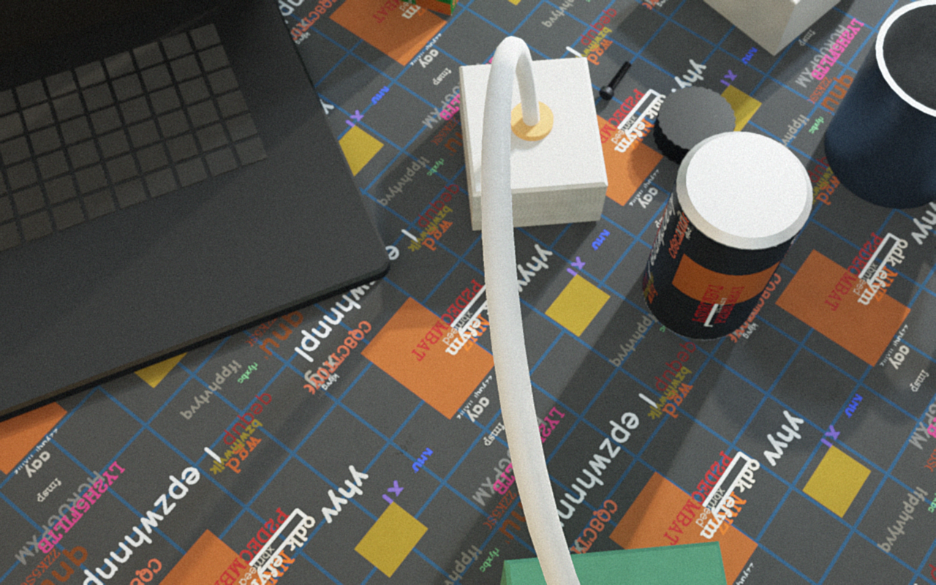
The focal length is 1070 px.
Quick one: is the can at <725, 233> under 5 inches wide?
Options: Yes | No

Yes

